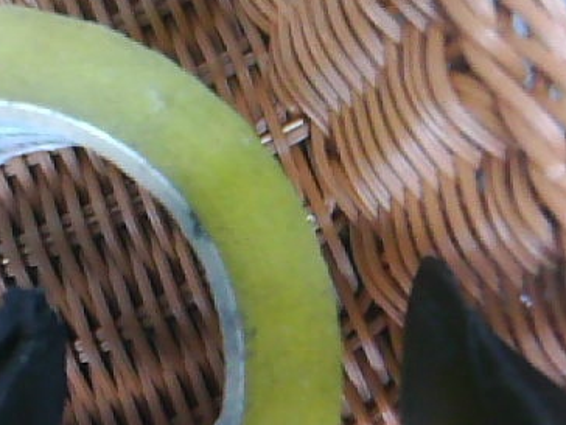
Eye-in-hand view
Would you say the surface at x=450, y=302 or the surface at x=280, y=70 is farther from the camera? Tell me briefly.
Answer: the surface at x=280, y=70
What distance is the surface at x=31, y=223 from the camera at? Tell me briefly.
Answer: 17.0 cm or so.
Report the depth value at the surface at x=171, y=246. Answer in a sentence.
Answer: The camera is 16.9 cm from the surface at x=171, y=246.
